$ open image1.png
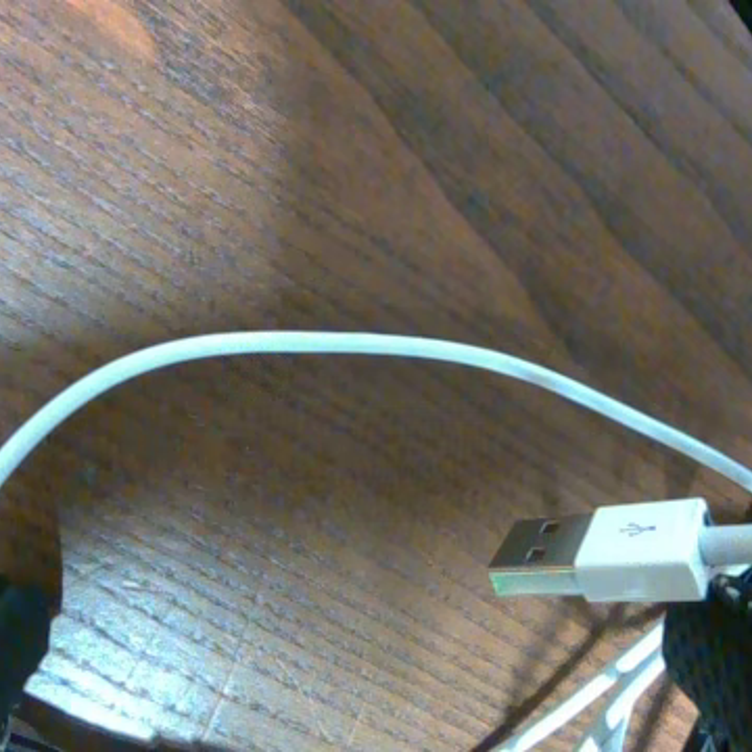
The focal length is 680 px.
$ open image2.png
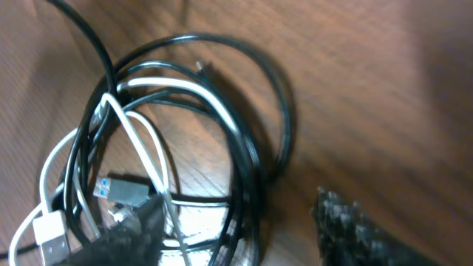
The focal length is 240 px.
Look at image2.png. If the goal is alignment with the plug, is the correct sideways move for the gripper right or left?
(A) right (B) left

B

